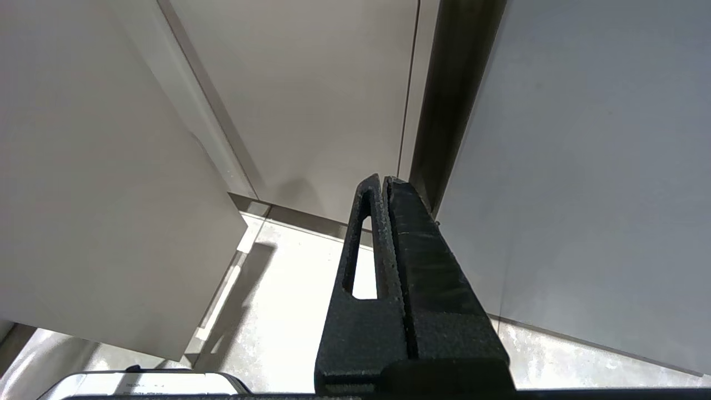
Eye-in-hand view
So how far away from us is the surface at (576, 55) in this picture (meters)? around 0.25 meters
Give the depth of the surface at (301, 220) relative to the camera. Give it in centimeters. around 92 centimeters
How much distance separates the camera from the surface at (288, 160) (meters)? around 0.64 meters
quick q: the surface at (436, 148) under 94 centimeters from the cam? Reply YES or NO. YES
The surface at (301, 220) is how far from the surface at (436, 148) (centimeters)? around 50 centimeters
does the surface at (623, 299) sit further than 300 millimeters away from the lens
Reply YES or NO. YES
